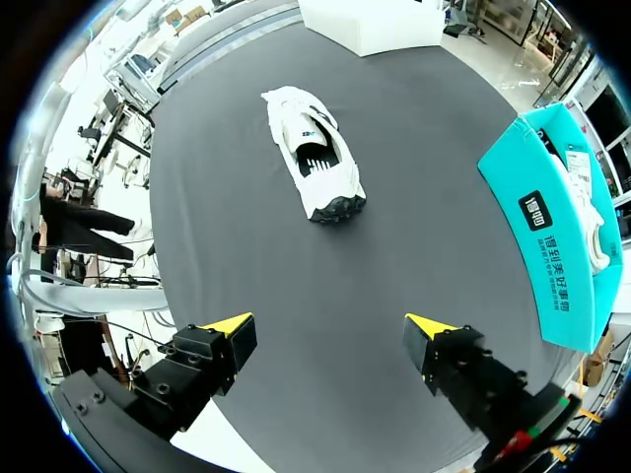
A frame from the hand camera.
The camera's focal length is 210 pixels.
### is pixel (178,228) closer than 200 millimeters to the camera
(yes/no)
no

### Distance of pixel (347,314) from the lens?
290 millimeters

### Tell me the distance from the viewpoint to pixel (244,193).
344 millimeters

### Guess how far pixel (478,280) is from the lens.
267 millimeters

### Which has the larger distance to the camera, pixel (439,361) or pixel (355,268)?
pixel (355,268)

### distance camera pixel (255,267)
319 millimeters

